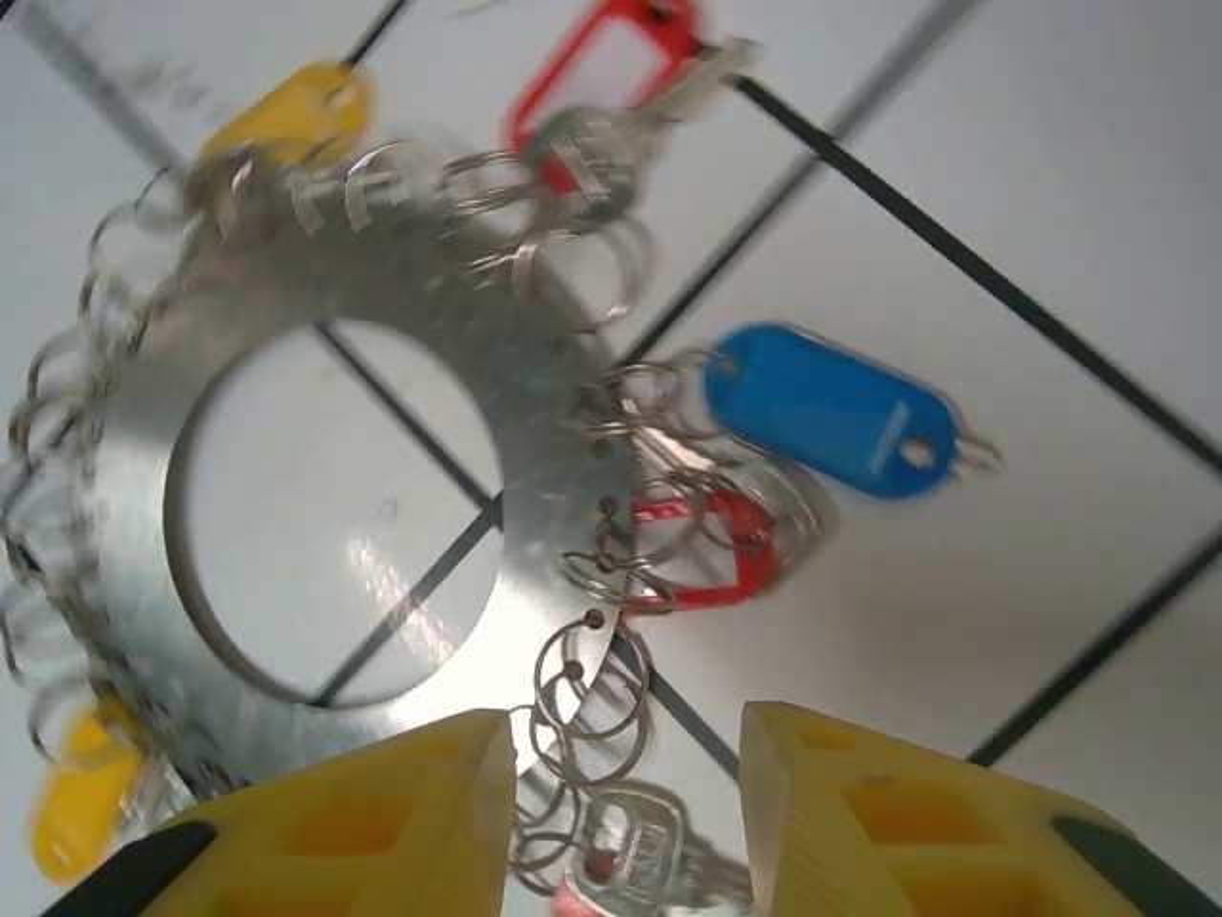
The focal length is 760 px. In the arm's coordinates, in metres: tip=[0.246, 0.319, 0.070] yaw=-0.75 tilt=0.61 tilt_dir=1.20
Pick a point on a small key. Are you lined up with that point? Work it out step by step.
Small key: at (640, 849)
Where the gripper would land, going straight down: (699, 668)
Offset right in the image ~ -0.013 m
Offset up in the image ~ -0.036 m
Image right, in the arm's axes = (cos(yaw), sin(yaw)) = (cos(-0.75), sin(-0.75)) = (0.732, -0.682)
Image up, in the arm's axes = (-sin(yaw), cos(yaw)) = (0.682, 0.732)
Move = offset right * image right + offset up * image up = -0.013 * (0.732, -0.682) + (-0.036) * (0.682, 0.732) = (-0.034, -0.017) m
Goal = tip + move = (0.246, 0.319) + (-0.034, -0.017) = (0.212, 0.302) m
Distance to move = sqrt((-0.034)**2 + (-0.017)**2) = 0.038 m
Lined up (within 0.02 m)? 0.038 >= 0.02, so no
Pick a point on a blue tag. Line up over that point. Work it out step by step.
Blue tag: at (831, 409)
Where the gripper would land, going straight down: (699, 668)
Offset right in the image ~ 0.027 m
Offset up in the image ~ 0.050 m
Image right, in the arm's axes = (cos(yaw), sin(yaw)) = (cos(-0.75), sin(-0.75)) = (0.732, -0.682)
Image up, in the arm's axes = (-sin(yaw), cos(yaw)) = (0.682, 0.732)
Move = offset right * image right + offset up * image up = 0.027 * (0.732, -0.682) + 0.050 * (0.682, 0.732) = (0.054, 0.018) m
Goal = tip + move = (0.246, 0.319) + (0.054, 0.018) = (0.300, 0.337) m
Distance to move = sqrt(0.054**2 + 0.018**2) = 0.057 m
Lined up before the move (within 0.02 m)? 0.057 >= 0.02, so no
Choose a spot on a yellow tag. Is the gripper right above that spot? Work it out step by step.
Yellow tag: at (289, 119)
Where the gripper would land, going straight down: (699, 668)
Offset right in the image ~ -0.094 m
Offset up in the image ~ 0.127 m
Image right, in the arm's axes = (cos(yaw), sin(yaw)) = (cos(-0.75), sin(-0.75)) = (0.732, -0.682)
Image up, in the arm's axes = (-sin(yaw), cos(yaw)) = (0.682, 0.732)
Move = offset right * image right + offset up * image up = -0.094 * (0.732, -0.682) + 0.127 * (0.682, 0.732) = (0.018, 0.157) m
Goal = tip + move = (0.246, 0.319) + (0.018, 0.157) = (0.264, 0.476) m
Distance to move = sqrt(0.018**2 + 0.157**2) = 0.158 m
Lined up (within 0.02 m)? 0.158 >= 0.02, so no
